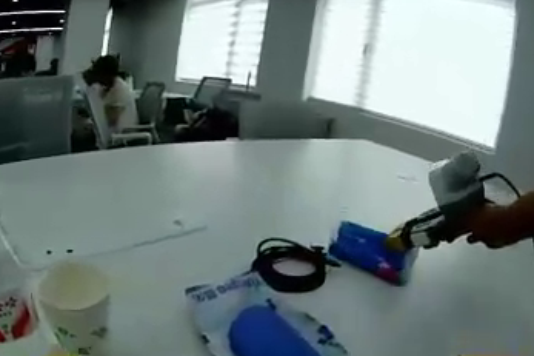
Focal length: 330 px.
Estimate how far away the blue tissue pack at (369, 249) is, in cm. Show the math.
Actual span ≈ 12.8 cm
Edges: (336, 235), (412, 269)
Span in the image = √((412 − 336)² + (269 − 235)²) = 83 px
Depth = focal length × actual span / span in the image = 330 × 12.8 / 83 = 50.9 cm
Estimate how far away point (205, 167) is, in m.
0.800
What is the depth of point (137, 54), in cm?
464.4
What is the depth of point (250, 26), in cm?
308.9
